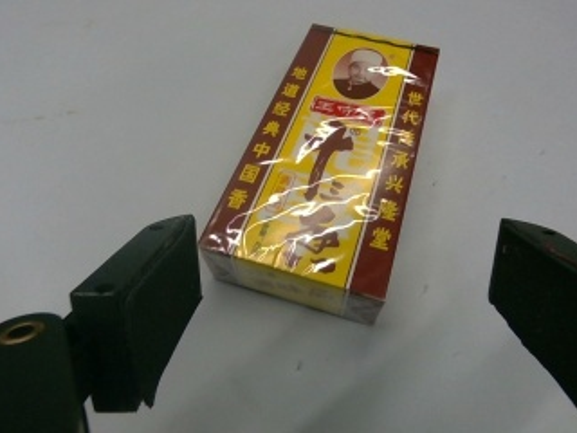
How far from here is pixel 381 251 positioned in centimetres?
11.7

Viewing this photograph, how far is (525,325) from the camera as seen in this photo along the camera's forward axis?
0.081m

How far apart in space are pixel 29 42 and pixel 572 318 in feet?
0.879

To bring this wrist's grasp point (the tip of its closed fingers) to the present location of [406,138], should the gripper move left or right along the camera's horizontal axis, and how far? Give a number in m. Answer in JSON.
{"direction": "right", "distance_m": 0.028}

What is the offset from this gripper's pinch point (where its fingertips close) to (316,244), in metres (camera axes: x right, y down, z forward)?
(-0.006, 0.001, 0.006)

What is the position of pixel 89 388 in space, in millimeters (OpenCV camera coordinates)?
(-33, 29, 67)

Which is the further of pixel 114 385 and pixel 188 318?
pixel 188 318

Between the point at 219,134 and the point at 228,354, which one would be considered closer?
the point at 228,354

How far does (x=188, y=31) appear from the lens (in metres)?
0.218

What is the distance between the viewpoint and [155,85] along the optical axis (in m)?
0.196

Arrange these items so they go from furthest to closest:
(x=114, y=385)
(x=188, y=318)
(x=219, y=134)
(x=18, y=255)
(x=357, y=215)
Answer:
(x=219, y=134) → (x=18, y=255) → (x=357, y=215) → (x=188, y=318) → (x=114, y=385)

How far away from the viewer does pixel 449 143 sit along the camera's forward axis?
17.0 centimetres

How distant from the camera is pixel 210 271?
0.142m

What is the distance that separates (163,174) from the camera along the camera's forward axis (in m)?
0.167

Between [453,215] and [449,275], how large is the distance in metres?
0.026

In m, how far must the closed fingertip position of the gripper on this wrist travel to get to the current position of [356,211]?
0.016

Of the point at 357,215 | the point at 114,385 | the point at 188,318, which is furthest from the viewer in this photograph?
the point at 357,215

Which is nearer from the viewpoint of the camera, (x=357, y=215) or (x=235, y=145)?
(x=357, y=215)

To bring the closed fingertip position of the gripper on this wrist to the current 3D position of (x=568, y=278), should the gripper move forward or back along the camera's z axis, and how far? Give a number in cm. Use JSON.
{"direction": "back", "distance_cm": 4.4}

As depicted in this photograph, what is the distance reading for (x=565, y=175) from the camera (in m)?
0.159

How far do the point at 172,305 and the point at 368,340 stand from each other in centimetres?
7.2

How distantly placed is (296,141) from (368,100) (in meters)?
0.036

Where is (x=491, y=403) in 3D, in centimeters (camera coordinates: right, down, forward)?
(6.2, 5.7, 11.6)

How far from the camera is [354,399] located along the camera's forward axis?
0.388ft

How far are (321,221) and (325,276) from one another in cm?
1.9

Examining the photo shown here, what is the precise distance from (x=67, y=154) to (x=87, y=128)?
0.051ft

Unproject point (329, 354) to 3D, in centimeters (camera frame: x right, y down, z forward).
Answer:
(1.3, 4.4, 12.5)
